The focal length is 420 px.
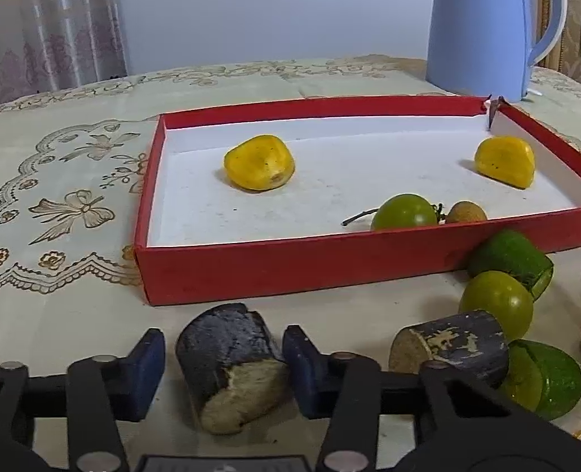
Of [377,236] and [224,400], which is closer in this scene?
[224,400]

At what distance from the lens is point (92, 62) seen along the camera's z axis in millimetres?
1164

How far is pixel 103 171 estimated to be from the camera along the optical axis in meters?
0.315

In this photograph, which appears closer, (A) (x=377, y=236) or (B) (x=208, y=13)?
(A) (x=377, y=236)

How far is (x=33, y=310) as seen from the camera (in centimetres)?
18.4

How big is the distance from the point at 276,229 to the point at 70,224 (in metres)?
0.134

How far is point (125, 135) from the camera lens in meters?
0.382

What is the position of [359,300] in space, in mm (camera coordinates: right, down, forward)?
(33, 30, 197)

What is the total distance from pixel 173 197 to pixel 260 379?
175 millimetres

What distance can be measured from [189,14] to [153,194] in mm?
1137

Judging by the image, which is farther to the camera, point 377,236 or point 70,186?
point 70,186

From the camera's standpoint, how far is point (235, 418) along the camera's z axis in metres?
0.129

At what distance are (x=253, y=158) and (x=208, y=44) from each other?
1.082 metres

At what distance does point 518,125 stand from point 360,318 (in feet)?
0.912

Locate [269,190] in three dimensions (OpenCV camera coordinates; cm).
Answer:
(-1.4, -3.0, 27.8)

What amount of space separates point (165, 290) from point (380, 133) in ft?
0.824

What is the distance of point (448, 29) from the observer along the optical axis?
49.4cm

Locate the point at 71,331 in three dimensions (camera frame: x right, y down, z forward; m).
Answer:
(-0.100, 0.045, 0.174)

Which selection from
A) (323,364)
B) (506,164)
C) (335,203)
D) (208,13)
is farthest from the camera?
(208,13)

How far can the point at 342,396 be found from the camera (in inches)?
3.22

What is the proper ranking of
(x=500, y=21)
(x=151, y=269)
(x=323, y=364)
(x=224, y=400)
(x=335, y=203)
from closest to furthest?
(x=323, y=364) → (x=224, y=400) → (x=151, y=269) → (x=335, y=203) → (x=500, y=21)

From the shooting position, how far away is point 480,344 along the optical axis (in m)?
0.135

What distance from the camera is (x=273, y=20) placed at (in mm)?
1130
